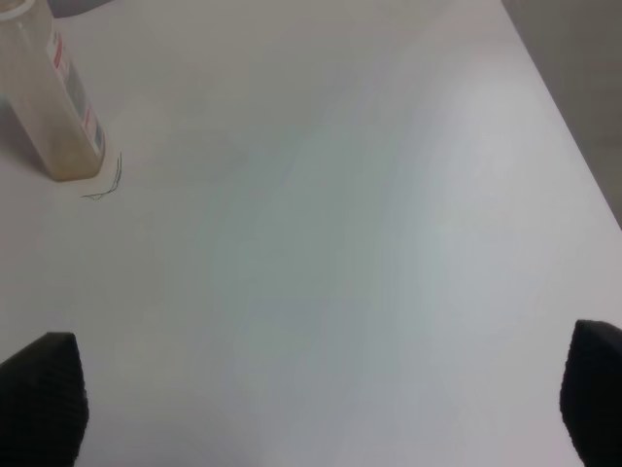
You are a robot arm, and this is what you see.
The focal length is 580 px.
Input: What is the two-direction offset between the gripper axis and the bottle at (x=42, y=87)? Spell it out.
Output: left: seven inches, up: one inch
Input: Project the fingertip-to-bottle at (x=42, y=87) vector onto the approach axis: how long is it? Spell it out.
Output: twelve inches
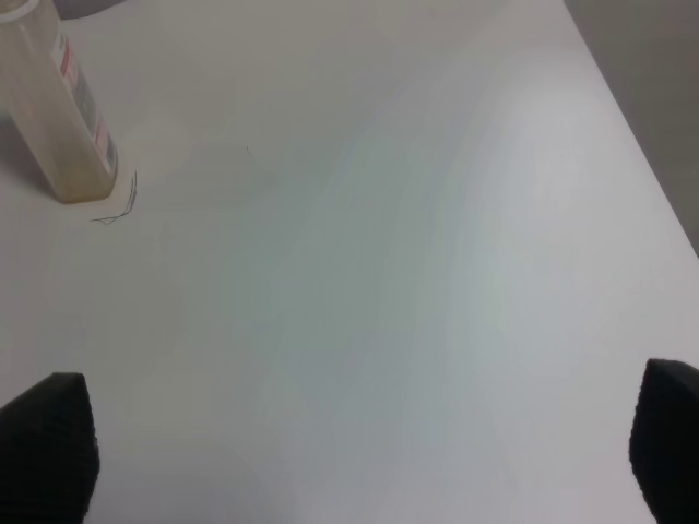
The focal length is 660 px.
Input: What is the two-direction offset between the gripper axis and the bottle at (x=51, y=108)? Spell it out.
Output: left: seven inches, up: zero inches
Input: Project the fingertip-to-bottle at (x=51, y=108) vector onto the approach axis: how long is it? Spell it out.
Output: twelve inches
